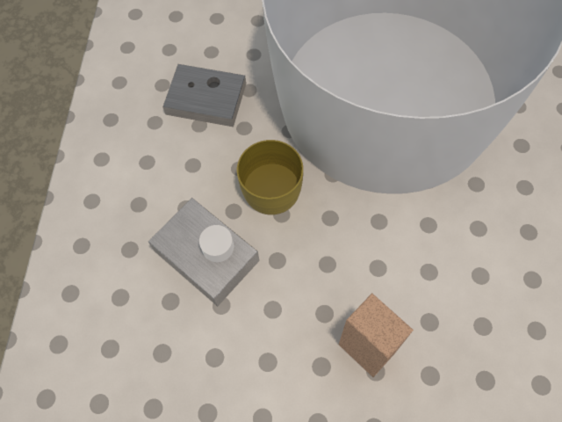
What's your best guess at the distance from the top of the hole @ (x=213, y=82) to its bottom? around 0.008 metres
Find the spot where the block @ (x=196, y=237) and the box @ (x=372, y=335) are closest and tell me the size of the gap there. around 0.098 metres
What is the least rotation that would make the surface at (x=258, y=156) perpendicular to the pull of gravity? around 86 degrees
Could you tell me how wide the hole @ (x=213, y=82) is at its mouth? around 0.013 metres
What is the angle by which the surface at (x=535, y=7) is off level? around 87 degrees
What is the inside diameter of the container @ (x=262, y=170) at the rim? around 0.055 metres
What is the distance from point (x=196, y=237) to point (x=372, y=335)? around 0.179 metres
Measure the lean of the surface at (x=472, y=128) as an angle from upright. around 3 degrees
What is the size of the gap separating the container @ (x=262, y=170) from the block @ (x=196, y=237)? around 0.031 metres
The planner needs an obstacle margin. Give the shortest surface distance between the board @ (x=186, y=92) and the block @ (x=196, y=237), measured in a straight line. around 0.091 metres
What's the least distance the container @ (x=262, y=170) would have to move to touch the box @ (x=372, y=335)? around 0.116 metres
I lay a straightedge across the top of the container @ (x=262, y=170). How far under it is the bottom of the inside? around 0.038 metres
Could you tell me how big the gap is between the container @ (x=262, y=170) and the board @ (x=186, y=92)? around 0.049 metres
